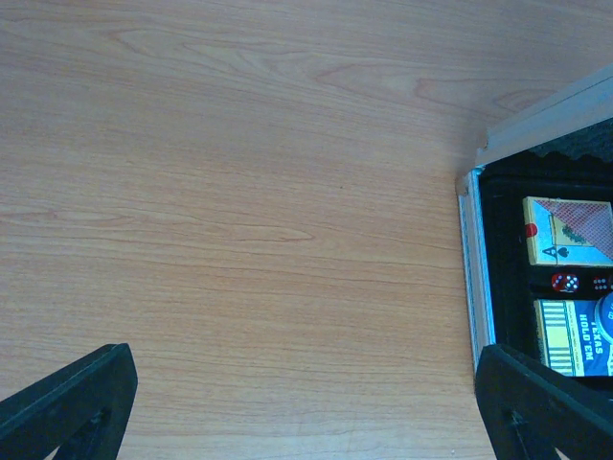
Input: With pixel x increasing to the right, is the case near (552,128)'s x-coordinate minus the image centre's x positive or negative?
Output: positive
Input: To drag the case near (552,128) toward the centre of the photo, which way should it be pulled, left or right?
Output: left
